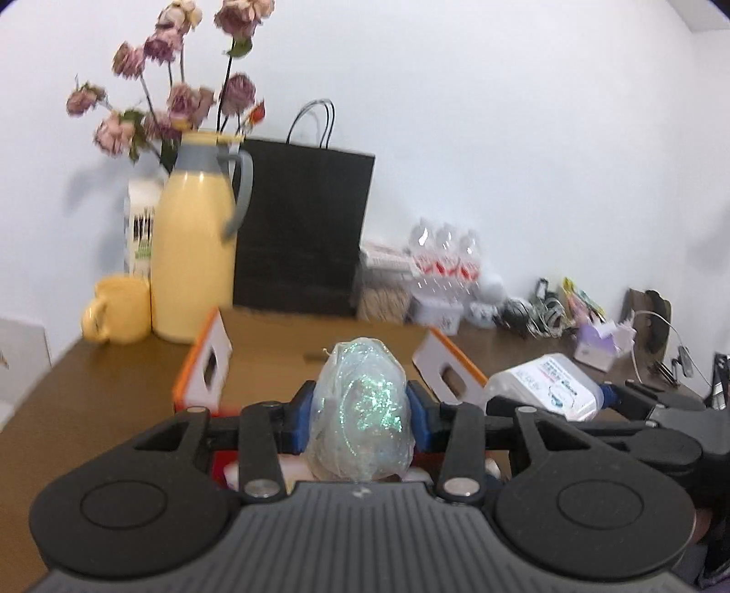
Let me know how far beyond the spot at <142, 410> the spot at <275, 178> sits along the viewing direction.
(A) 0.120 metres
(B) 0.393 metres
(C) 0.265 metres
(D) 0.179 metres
C
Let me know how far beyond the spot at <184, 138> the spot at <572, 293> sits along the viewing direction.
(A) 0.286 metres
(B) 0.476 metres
B
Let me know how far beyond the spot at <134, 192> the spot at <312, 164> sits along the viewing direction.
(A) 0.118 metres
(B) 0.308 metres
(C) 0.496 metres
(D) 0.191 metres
A
